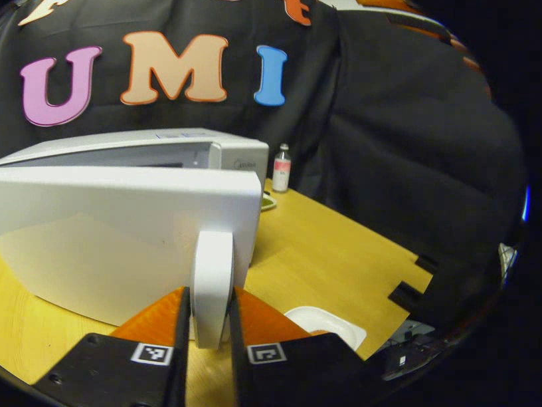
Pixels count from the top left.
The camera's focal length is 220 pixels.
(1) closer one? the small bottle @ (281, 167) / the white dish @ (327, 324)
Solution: The white dish.
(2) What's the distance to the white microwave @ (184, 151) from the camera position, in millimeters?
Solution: 242 millimeters.
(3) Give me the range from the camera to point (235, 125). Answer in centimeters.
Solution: 68.7 centimeters.
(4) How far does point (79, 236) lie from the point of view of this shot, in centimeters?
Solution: 10.3 centimeters.
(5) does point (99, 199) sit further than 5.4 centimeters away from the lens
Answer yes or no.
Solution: Yes.
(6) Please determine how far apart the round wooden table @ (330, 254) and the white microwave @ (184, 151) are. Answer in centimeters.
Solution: 38.4 centimeters.
